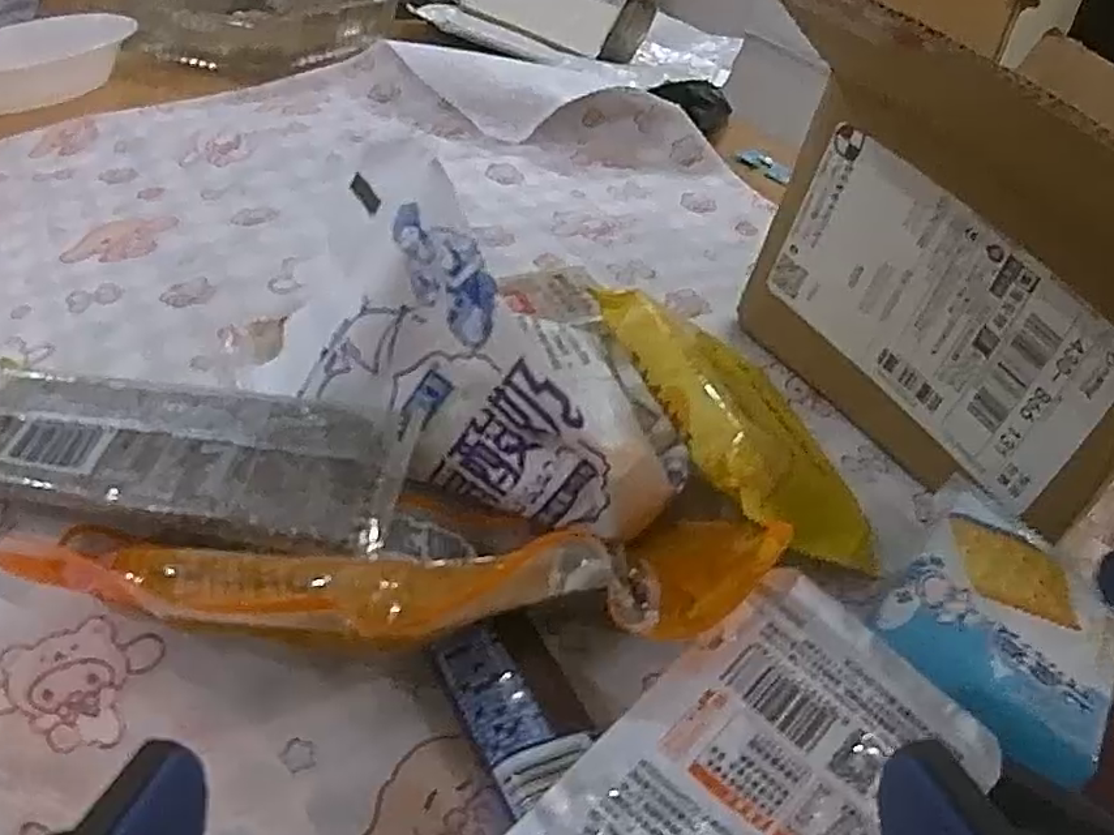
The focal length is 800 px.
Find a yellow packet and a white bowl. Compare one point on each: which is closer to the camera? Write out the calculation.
Yellow packet: at (738, 427), depth ≈ 19.1 cm
White bowl: at (64, 68), depth ≈ 36.3 cm
Compare the depths: 19.1 < 36.3
Closer to the camera: yellow packet
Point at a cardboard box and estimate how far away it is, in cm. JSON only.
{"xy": [999, 268], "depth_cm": 21.2}
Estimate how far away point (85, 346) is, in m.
0.233
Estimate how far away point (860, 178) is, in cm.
24.1
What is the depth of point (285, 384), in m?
0.214
